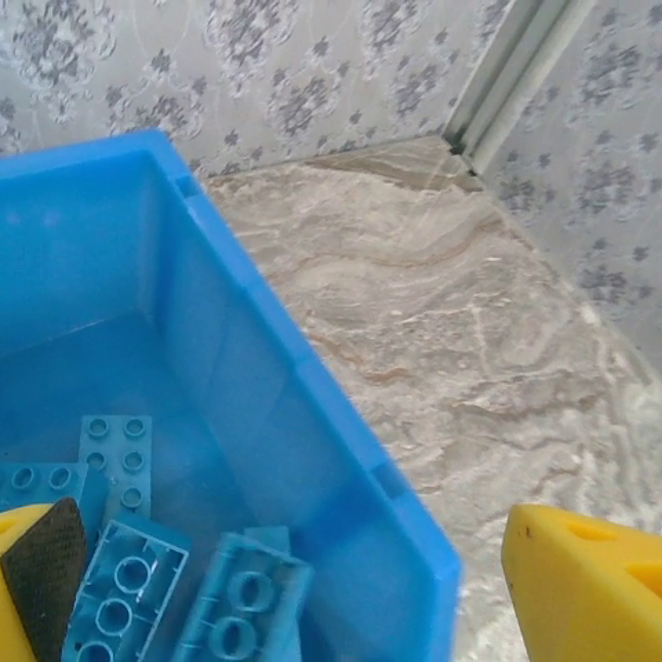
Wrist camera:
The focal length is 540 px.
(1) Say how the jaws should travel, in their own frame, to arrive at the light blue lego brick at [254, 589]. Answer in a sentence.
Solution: Measured from the fingertips in the gripper frame, the light blue lego brick at [254, 589] lies 0.5in to the left, 4.2in down and 2.9in forward.
